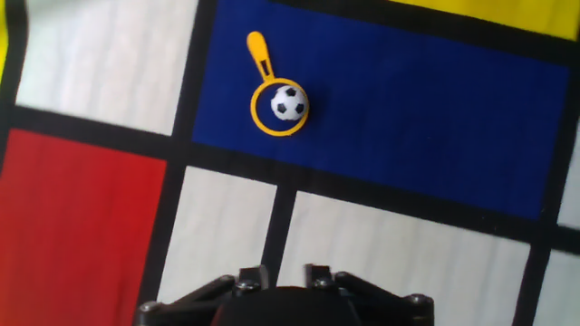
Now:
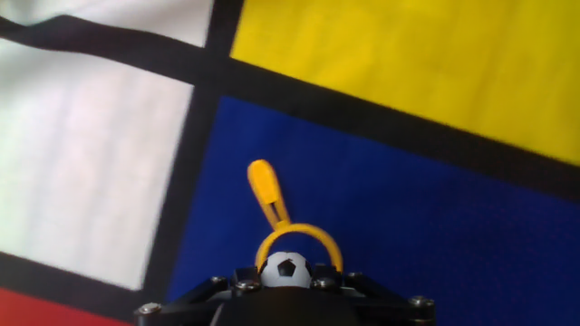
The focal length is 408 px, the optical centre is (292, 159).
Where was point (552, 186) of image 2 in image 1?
[457, 33]
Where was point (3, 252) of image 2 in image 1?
[74, 115]
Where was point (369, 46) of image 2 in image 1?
out of view
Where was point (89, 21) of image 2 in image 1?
out of view
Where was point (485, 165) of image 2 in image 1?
[408, 22]
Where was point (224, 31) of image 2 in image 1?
out of view
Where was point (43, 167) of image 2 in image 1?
[100, 51]
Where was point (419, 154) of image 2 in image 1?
[361, 18]
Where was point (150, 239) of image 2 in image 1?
[178, 96]
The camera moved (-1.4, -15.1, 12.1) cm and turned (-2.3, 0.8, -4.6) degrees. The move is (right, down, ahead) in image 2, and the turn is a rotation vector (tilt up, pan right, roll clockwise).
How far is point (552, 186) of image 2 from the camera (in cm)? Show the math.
Same point in image 1: (457, 33)
Lens distortion: small
With the camera's turn undone = (457, 33) rotated by (2.3, -0.8, 4.6) degrees = (463, 29)
Parallax in y = 29 − 186 = -157 px
Pixels from centre = 29 − 159 = -130 px
Depth = (focal length × move down − pixels from centre × move ahead) / parallax = (408 × (-15.1) − (-130) × 12.1) / (-157) = (-6160.8 − (-1573)) / (-157) = -4587.8 / (-157) = 29.2 cm
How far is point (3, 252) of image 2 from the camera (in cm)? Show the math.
Same point in image 1: (74, 115)
Lens distortion: small
With the camera's turn undone = (74, 115) rotated by (2.3, -0.8, 4.6) degrees = (70, 80)
Parallax in y = 80 − 252 = -172 px
Pixels from centre = 80 − 159 = -79 px
Depth = (focal length × move down − pixels from centre × move ahead) / parallax = (408 × (-15.1) − (-79) × 12.1) / (-172) = (-6160.8 − (-955.9)) / (-172) = -5204.9 / (-172) = 30.3 cm
